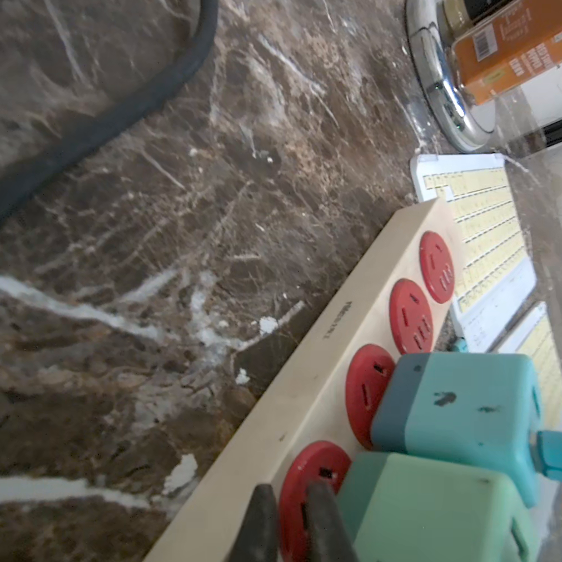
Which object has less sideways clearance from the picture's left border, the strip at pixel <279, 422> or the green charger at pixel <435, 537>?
The strip
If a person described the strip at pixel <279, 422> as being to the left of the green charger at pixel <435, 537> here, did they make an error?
No
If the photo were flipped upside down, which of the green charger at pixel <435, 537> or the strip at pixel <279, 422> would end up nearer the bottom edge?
The strip
